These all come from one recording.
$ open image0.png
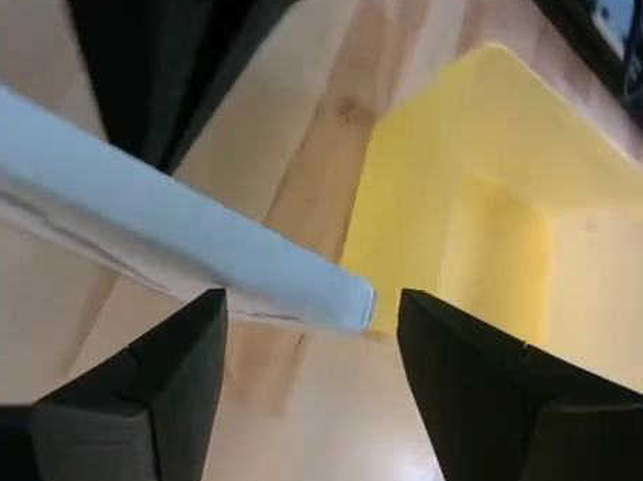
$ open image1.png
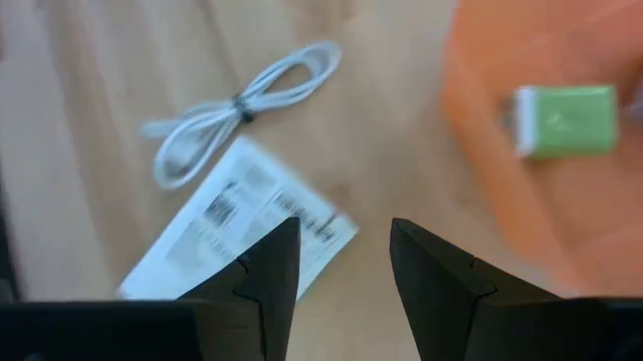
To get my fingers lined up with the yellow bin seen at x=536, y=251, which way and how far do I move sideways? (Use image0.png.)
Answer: 15.2 cm right.
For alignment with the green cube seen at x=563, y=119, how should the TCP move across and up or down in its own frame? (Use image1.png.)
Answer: 9.5 cm right, then 3.1 cm up.
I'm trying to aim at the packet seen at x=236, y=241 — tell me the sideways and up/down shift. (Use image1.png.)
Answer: 5.6 cm left, then 3.8 cm down.
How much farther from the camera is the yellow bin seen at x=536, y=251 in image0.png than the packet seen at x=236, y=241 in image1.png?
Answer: 11.2 cm.
